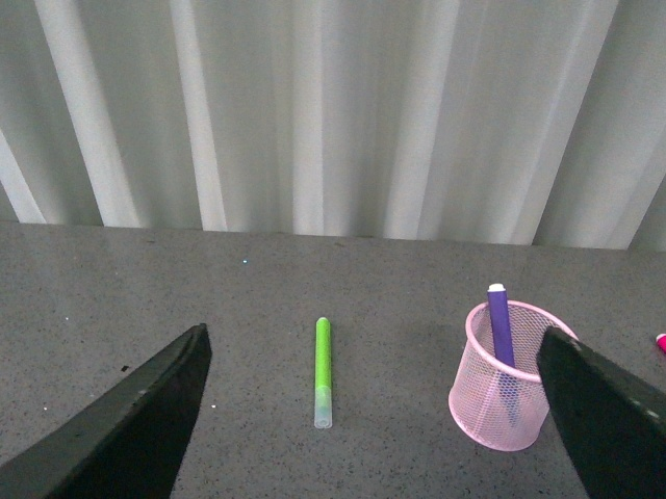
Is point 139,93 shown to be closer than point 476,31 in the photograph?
No

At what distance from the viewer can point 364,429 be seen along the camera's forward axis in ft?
1.205

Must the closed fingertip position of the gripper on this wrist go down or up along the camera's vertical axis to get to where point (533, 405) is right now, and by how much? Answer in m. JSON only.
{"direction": "down", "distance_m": 0.097}

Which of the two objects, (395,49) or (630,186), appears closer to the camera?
(395,49)

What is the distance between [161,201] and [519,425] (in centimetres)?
59.3

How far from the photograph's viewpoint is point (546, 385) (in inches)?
3.79

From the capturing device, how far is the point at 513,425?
13.27 inches

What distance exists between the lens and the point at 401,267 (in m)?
0.594

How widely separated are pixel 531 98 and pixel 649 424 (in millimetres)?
583

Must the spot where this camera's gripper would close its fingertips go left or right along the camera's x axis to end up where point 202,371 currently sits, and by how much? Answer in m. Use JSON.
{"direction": "left", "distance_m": 0.039}

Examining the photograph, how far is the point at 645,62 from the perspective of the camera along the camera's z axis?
0.529 meters

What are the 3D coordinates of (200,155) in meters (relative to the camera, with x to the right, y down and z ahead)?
(-0.188, -0.141, 0.585)

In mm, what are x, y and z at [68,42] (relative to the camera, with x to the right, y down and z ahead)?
(-323, -260, 501)

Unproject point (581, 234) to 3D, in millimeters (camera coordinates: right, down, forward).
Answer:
(406, -35, 676)

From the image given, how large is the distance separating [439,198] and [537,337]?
31.4cm

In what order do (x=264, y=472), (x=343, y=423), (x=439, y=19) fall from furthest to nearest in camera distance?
(x=439, y=19) > (x=343, y=423) > (x=264, y=472)

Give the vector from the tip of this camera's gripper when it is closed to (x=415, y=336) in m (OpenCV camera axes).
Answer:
(0.085, 0.071, 0.371)

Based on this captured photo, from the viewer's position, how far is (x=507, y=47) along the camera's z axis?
0.543m

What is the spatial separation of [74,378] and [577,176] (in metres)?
0.722

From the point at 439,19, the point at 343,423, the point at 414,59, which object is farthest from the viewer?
the point at 414,59

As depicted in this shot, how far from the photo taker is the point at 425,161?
1.928 ft

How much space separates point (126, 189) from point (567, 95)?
0.625m

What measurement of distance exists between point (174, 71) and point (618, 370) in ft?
2.007

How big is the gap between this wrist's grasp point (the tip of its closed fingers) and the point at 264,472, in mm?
280

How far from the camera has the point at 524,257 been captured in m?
0.640

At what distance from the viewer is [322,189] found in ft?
1.994
